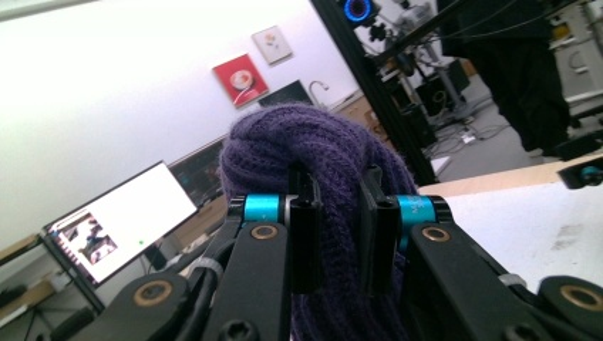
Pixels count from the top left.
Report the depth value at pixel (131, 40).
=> 302.2 cm
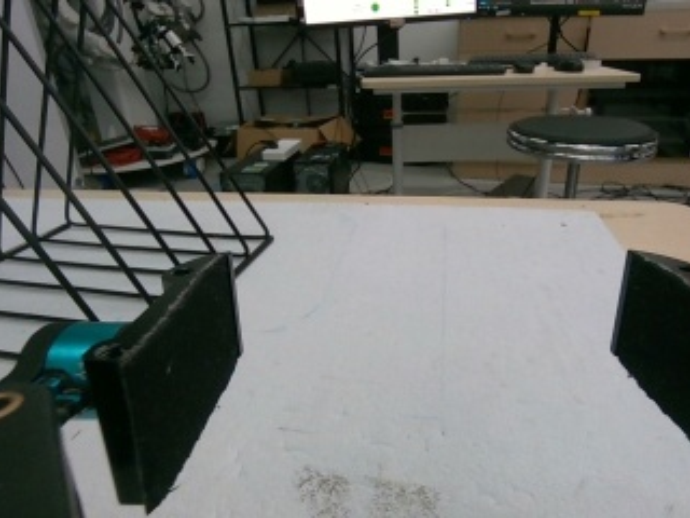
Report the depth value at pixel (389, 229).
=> 36.9 cm
